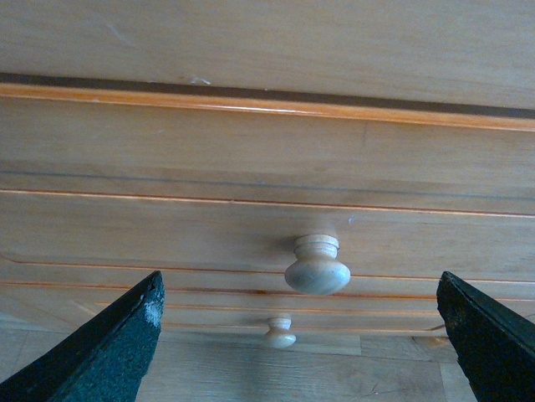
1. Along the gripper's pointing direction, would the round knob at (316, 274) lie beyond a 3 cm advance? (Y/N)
N
